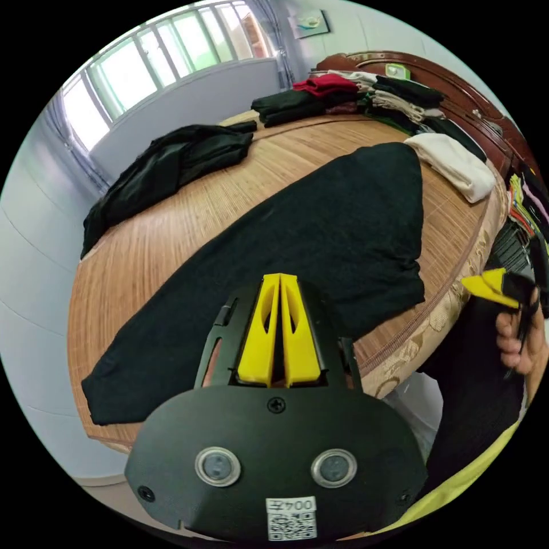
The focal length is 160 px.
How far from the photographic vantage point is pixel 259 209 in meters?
0.302

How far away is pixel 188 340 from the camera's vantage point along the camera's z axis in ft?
0.738

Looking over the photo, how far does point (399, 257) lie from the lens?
211 mm

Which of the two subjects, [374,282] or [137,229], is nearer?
[374,282]

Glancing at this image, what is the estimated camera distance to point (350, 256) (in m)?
0.229

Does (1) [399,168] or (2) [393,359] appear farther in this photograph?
(1) [399,168]

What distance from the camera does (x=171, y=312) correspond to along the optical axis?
254 millimetres

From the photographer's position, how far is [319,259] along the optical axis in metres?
0.238

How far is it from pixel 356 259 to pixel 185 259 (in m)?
0.361

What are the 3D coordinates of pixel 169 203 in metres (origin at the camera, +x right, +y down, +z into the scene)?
(-0.407, -0.292, 0.497)

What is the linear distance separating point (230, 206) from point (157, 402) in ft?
1.560

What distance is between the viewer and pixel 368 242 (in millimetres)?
233

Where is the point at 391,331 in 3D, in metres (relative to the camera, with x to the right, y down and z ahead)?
(0.179, 0.081, 0.204)

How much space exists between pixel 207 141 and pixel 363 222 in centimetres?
74.5

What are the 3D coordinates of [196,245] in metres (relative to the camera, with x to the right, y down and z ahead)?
(-0.194, -0.084, 0.361)

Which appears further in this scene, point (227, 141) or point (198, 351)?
point (227, 141)

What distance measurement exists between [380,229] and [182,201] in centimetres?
59.4

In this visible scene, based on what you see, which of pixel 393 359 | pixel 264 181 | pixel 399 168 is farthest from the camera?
pixel 264 181

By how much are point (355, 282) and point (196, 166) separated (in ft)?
2.274

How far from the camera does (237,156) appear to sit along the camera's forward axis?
493 millimetres

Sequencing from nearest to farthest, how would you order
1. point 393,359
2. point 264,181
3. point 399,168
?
point 393,359 < point 399,168 < point 264,181

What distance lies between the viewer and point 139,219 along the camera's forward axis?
0.517 metres

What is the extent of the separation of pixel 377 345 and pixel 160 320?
0.374 m
